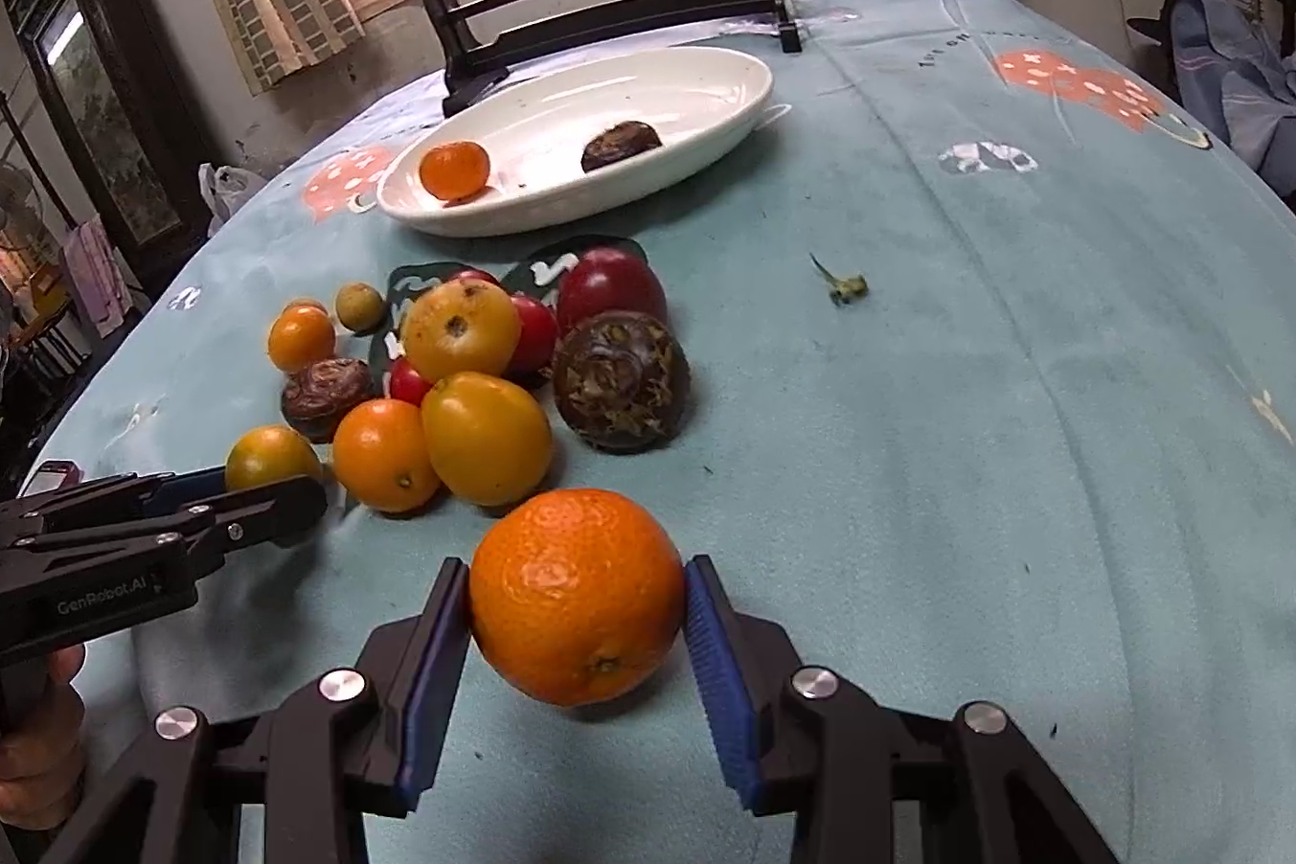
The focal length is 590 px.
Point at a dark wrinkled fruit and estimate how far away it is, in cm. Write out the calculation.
Location: (618, 375)
Endpoints: (621, 310), (621, 451)
Apparent span = 451 - 310 = 141 px
Actual span ≈ 4.3 cm
Depth = focal length × actual span / apparent span = 590 × 4.3 / 141 = 18.0 cm
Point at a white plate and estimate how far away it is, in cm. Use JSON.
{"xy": [703, 98], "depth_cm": 35.0}
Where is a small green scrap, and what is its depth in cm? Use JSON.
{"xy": [841, 288], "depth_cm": 19.0}
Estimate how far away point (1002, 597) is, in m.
0.108
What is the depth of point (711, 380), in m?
0.187
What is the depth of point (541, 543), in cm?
11.1
